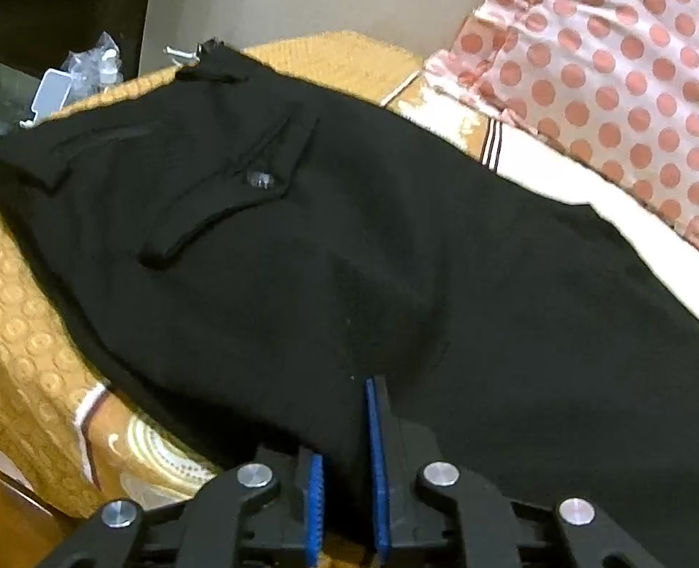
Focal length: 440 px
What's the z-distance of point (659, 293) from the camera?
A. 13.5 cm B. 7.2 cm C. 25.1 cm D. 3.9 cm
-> C. 25.1 cm
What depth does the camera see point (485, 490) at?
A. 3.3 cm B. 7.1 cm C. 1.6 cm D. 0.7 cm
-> B. 7.1 cm
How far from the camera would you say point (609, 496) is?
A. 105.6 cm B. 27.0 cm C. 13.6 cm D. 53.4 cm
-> C. 13.6 cm
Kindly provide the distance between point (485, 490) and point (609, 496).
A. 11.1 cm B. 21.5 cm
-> A. 11.1 cm
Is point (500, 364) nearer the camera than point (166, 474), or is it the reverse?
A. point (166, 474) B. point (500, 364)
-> A. point (166, 474)
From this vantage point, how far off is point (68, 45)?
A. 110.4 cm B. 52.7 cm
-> B. 52.7 cm
